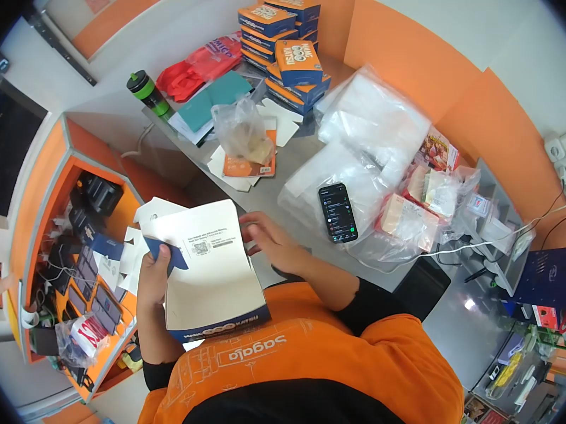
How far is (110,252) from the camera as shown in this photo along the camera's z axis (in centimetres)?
53.1

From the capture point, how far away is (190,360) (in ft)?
0.77

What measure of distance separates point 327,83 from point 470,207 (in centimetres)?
63.1

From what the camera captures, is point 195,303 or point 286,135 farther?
point 286,135

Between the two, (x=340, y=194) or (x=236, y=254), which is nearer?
(x=236, y=254)

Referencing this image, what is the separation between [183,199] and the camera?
1546 millimetres

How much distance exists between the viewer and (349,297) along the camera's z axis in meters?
0.35

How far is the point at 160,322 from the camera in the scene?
0.31 metres

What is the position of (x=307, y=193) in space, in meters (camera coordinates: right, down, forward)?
(0.070, -0.053, 0.622)

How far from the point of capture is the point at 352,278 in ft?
1.21

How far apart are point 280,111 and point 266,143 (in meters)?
0.14

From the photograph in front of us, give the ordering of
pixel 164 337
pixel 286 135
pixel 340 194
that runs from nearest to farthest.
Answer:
1. pixel 164 337
2. pixel 340 194
3. pixel 286 135

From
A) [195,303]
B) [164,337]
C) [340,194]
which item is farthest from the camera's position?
[340,194]

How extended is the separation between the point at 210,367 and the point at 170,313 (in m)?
0.15

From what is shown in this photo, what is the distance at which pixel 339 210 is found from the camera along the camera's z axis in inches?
23.65

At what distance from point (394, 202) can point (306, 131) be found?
392 mm

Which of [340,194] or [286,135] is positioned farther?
[286,135]

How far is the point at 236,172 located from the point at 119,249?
46.6 cm

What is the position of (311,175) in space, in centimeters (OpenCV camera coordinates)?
(8.5, -10.6, 62.6)

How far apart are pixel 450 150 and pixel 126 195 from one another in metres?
1.25

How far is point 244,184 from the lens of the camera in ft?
2.09

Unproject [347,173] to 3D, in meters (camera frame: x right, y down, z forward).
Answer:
(0.190, -0.113, 0.613)

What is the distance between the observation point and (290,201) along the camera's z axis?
628mm
